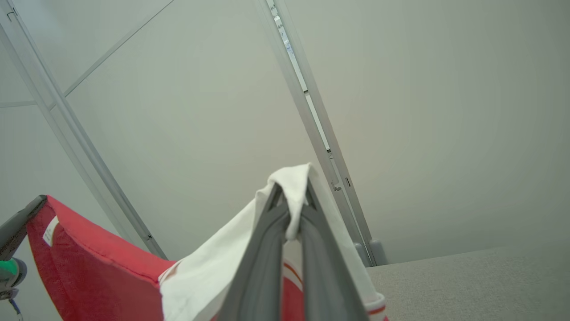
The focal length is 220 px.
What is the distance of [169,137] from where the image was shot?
2.823 feet

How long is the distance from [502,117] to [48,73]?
5.212 feet

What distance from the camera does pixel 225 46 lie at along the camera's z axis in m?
0.69

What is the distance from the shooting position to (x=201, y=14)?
0.67 metres

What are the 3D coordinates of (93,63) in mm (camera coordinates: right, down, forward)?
(-703, -351, 781)

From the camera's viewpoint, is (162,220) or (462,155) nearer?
(462,155)

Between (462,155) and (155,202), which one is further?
(155,202)

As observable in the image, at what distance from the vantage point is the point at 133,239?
1.02m

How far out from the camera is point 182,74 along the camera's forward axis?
75.6 cm

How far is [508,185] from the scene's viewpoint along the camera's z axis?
23.82 inches

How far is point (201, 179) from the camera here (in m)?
0.89

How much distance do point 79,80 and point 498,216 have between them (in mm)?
1539

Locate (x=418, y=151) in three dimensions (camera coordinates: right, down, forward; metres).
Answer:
(0.397, -0.022, 0.650)

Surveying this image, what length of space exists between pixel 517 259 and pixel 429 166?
0.30 meters

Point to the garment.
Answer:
(200,277)

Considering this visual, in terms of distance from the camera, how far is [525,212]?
0.61 m

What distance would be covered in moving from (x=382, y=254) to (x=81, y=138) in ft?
4.34

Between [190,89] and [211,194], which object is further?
[211,194]
